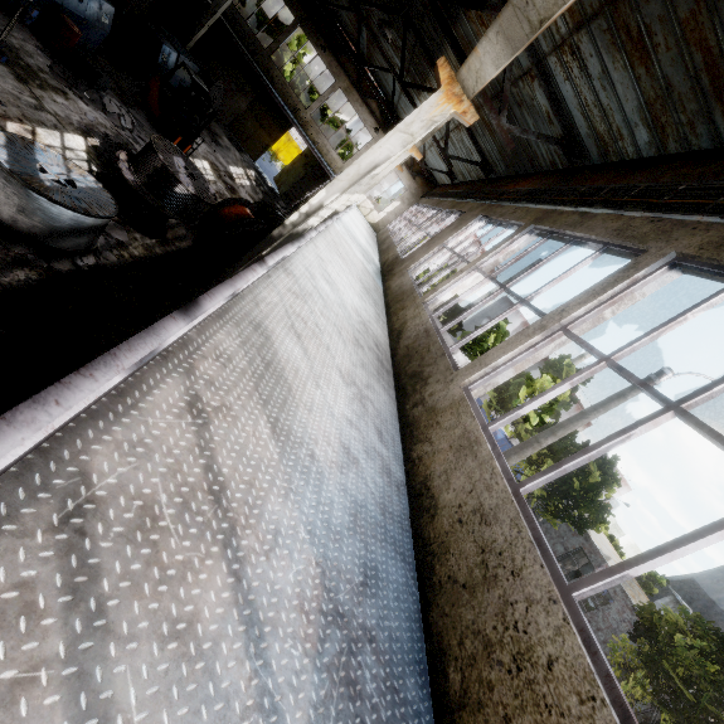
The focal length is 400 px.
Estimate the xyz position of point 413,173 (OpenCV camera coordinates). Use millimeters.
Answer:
(3542, -13003, 27989)

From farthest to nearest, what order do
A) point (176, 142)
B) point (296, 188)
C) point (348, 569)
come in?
point (296, 188) → point (176, 142) → point (348, 569)

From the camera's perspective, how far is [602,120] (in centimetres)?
754

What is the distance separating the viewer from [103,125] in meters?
12.4

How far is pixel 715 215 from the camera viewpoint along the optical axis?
166 inches

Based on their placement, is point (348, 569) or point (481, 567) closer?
point (348, 569)

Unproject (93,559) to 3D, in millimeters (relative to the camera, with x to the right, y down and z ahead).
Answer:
(-849, 626, 1255)

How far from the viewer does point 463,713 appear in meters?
2.18

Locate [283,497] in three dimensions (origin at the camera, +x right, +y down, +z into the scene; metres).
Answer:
(-0.44, 0.77, 2.26)

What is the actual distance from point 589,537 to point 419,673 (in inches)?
1102

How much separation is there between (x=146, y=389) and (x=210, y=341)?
2.45ft

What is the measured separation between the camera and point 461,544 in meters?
3.07

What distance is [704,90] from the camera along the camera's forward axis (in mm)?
5277

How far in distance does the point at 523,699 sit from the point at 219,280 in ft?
28.9

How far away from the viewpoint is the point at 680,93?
222 inches

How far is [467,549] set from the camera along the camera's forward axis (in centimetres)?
300

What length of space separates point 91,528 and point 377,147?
27.2 ft

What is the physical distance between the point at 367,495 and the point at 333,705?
1.54 m

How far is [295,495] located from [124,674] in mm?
1259

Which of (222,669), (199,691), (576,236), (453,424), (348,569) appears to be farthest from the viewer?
(576,236)

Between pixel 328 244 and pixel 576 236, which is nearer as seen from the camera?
pixel 576 236

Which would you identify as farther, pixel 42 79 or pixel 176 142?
pixel 176 142

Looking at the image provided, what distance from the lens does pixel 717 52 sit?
15.9 feet
